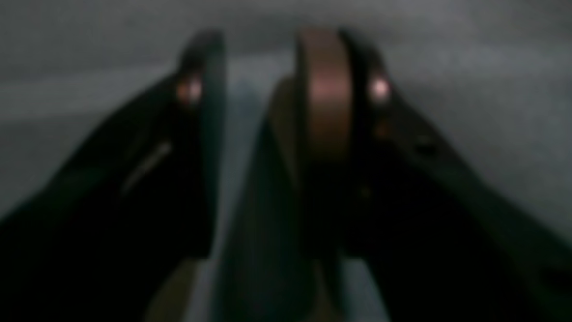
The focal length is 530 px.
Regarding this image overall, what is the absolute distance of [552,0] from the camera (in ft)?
0.355

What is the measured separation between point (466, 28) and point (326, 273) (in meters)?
0.062

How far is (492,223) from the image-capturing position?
6.7 centimetres

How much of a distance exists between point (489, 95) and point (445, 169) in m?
0.044

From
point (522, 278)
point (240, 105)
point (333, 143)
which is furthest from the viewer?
point (240, 105)

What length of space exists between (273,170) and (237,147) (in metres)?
0.010

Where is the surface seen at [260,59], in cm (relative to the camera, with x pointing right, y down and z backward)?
(-0.6, -2.4, -12.2)

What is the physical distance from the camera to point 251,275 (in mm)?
122

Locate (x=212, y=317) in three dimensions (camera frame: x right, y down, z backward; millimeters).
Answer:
(-17, 36, -125)

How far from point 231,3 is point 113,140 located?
0.056 metres

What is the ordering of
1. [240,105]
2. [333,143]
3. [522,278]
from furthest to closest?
[240,105] > [333,143] > [522,278]

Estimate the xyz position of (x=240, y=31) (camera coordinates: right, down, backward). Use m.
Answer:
(-0.011, -0.031, -0.124)

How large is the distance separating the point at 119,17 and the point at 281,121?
0.051 metres

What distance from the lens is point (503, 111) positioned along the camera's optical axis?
0.111m

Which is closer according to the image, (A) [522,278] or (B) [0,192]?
(A) [522,278]

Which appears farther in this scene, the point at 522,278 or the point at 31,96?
the point at 31,96

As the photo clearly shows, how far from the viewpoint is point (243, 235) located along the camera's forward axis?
12.3 cm

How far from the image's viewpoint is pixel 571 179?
107mm

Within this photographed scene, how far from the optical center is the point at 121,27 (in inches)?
5.15

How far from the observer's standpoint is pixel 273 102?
0.121 metres

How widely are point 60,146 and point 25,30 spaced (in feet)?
0.111

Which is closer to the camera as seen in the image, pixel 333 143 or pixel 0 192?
pixel 333 143

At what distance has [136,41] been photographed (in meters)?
0.130
